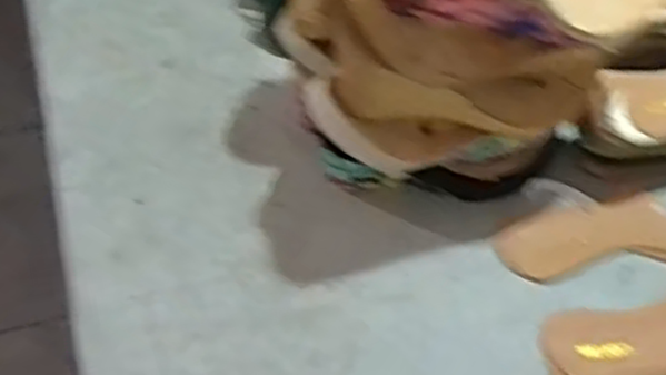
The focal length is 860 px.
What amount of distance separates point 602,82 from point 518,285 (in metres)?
0.183

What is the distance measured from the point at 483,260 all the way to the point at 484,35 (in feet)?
0.720

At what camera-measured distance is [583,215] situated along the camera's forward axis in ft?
2.519

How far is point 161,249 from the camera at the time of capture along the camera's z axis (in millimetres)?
714

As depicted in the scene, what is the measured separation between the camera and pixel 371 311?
703 millimetres

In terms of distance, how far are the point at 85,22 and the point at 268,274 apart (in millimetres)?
318

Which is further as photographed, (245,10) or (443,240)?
(245,10)

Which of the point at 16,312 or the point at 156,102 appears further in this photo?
the point at 16,312

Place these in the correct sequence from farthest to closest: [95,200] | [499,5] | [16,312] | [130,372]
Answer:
[16,312] → [95,200] → [130,372] → [499,5]

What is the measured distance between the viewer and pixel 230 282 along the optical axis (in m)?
0.703

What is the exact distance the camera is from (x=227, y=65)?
2.740 feet

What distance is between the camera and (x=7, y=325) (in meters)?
1.404

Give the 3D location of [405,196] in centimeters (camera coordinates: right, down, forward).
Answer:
(6.3, 0.7, 75.8)

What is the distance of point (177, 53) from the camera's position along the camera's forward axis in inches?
32.74

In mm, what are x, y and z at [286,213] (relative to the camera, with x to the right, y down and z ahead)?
(-41, 22, 755)

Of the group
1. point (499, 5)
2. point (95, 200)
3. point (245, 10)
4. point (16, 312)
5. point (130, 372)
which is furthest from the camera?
point (16, 312)

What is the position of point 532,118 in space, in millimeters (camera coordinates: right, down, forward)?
(154, -54, 662)

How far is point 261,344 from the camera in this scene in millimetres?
679

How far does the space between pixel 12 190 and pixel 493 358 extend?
3.758 ft

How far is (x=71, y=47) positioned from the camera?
2.639 ft

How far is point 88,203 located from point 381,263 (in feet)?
0.826

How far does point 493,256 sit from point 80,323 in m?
0.340

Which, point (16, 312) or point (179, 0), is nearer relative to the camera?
point (179, 0)
